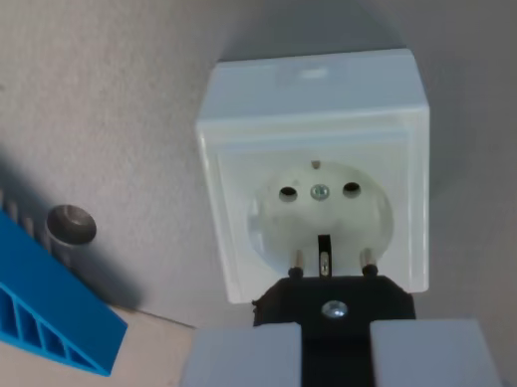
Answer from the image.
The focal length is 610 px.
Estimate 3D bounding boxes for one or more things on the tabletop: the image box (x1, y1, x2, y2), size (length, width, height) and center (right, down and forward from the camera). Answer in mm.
white power socket: [197, 50, 429, 302]; [58, 58, 50]; [19, -8, 183] mm

